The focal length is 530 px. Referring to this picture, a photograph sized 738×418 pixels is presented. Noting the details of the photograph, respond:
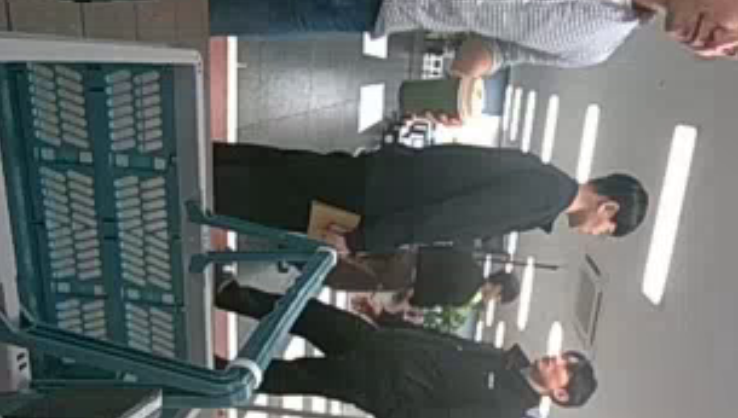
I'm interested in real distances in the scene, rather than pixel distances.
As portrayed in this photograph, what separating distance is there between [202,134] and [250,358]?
0.221 m

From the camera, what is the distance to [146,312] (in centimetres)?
47.5

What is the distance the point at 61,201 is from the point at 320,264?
236 mm

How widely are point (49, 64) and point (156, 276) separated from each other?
18.8cm

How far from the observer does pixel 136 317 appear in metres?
0.479

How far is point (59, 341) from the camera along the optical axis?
0.841ft

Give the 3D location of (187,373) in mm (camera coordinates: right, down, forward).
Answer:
(-83, 76, 252)

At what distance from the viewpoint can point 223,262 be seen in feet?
1.461

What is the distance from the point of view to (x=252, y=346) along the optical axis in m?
0.277

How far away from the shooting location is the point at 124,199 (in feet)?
1.474

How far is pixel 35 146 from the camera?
1.475 ft

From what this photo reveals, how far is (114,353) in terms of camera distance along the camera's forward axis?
10.09 inches

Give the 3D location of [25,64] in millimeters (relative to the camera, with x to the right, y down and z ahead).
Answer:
(-269, -115, 436)

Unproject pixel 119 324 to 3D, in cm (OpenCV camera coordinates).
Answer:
(-21.8, 10.3, 48.4)

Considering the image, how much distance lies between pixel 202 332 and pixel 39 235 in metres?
0.160

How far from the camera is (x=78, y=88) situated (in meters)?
0.431

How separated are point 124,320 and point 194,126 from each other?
7.51 inches

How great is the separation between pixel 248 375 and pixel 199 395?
0.93 inches
